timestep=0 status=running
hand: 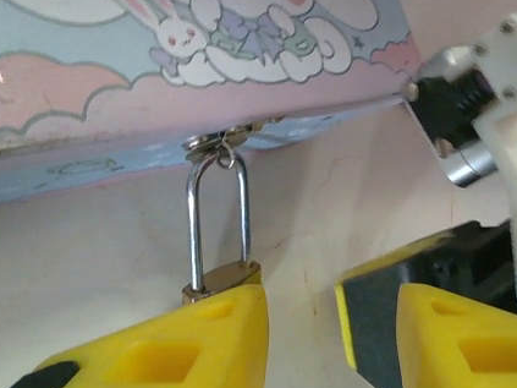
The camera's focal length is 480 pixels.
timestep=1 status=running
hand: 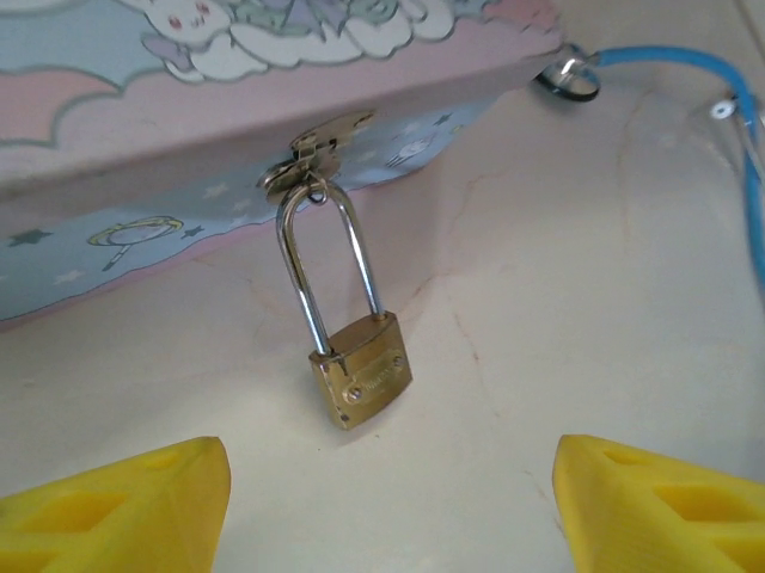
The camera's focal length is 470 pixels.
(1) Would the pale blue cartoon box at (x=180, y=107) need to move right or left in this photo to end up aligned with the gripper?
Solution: Right.
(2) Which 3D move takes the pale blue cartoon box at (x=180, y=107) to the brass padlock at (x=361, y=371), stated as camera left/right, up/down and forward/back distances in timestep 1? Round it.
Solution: Right: 3 cm / down: 5 cm / forward: 6 cm.
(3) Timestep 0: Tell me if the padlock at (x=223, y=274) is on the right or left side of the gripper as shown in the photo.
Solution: Left.
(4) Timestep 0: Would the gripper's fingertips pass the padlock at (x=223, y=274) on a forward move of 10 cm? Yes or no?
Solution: Yes.
